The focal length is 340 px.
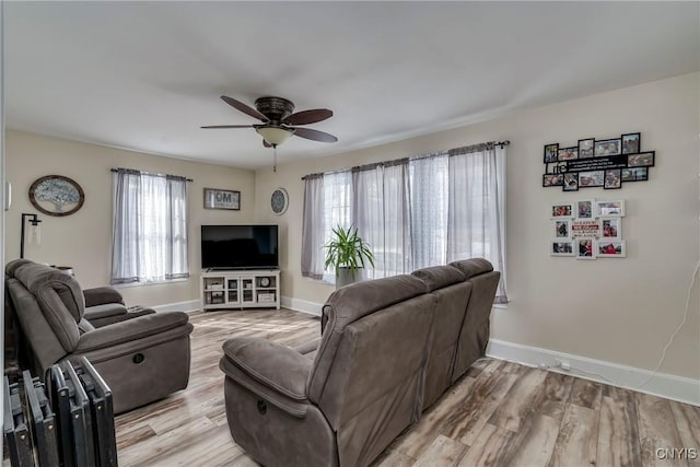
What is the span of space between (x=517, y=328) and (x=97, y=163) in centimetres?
541

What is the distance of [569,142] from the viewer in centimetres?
303

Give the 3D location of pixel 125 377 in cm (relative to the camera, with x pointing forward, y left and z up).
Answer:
(233, 155, -100)

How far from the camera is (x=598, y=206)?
286cm

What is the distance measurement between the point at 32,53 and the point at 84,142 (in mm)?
2490

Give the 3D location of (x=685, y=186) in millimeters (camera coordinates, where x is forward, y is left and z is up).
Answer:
(2537, -2520, 354)

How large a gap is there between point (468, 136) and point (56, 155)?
4872mm

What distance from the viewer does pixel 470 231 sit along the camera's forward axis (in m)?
3.54

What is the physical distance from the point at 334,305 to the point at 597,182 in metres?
2.68

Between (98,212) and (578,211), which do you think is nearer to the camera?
(578,211)

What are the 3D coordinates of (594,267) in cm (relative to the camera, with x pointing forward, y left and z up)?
(291, -211, -29)

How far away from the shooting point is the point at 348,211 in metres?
4.78

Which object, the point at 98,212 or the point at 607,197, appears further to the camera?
the point at 98,212

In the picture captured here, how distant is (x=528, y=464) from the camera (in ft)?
6.18

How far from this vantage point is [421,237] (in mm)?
3947

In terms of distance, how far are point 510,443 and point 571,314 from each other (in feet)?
4.93

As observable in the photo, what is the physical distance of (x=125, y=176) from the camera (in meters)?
4.62

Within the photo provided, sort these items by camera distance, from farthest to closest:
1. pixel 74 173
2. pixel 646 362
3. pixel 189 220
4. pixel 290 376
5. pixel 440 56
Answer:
1. pixel 189 220
2. pixel 74 173
3. pixel 646 362
4. pixel 440 56
5. pixel 290 376

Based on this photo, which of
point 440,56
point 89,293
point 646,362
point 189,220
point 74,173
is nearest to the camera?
point 440,56

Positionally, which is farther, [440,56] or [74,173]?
[74,173]

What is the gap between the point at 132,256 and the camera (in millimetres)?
4688

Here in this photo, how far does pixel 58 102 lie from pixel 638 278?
516 centimetres

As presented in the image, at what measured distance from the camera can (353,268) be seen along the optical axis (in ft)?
14.1
